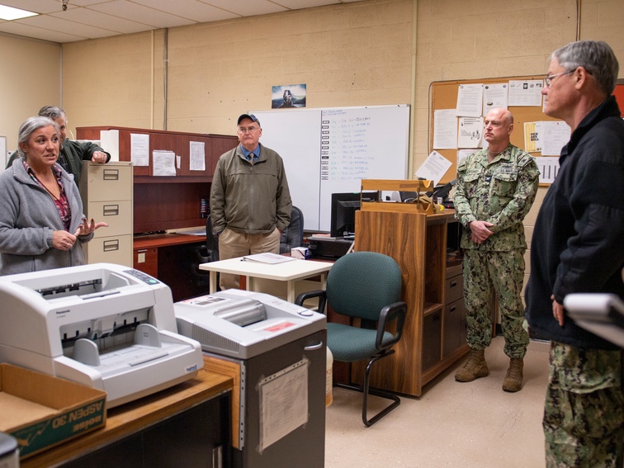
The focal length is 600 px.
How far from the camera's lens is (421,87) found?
4.89 metres

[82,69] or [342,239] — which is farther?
[82,69]

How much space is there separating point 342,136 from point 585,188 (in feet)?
12.1

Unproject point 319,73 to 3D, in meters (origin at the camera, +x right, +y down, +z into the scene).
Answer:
(0.07, -1.44, 5.40)

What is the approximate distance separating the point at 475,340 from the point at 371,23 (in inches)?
113

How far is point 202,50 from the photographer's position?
6120 millimetres

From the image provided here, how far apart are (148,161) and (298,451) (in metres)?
3.59

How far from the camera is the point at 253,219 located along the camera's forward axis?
4450mm

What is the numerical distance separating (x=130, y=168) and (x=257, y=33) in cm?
197

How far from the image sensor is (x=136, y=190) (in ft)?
17.3

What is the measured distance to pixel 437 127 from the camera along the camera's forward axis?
4.82m

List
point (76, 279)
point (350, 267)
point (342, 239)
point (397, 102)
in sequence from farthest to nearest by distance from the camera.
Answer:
point (397, 102) > point (342, 239) > point (350, 267) > point (76, 279)

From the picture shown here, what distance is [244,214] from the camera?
4450 millimetres

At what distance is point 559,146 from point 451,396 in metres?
2.11

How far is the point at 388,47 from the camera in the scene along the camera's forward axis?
503 cm

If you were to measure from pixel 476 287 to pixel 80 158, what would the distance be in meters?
2.82

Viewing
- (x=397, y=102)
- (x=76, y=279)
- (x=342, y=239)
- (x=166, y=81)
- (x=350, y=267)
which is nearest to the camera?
(x=76, y=279)

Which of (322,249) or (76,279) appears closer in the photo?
(76,279)

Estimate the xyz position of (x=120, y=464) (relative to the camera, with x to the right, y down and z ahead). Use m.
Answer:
(-0.46, 0.56, 1.48)

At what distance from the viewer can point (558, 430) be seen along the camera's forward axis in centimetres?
184

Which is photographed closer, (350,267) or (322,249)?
(350,267)

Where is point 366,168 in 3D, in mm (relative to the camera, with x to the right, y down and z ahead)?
(477, -565, 5196)

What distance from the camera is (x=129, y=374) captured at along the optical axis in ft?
4.92
